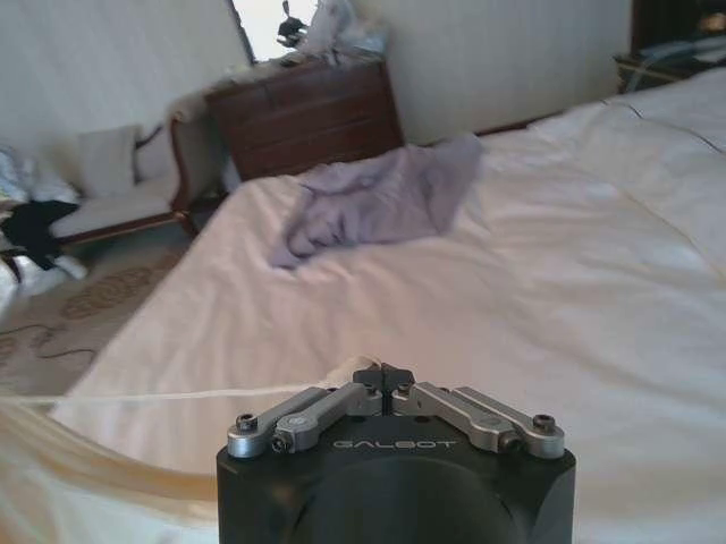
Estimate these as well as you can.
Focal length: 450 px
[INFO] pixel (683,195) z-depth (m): 0.7
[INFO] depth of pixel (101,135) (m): 3.4
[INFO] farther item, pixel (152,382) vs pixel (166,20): pixel (166,20)
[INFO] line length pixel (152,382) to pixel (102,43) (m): 3.3
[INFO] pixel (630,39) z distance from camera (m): 2.9
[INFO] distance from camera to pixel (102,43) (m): 3.1
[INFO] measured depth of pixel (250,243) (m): 1.1
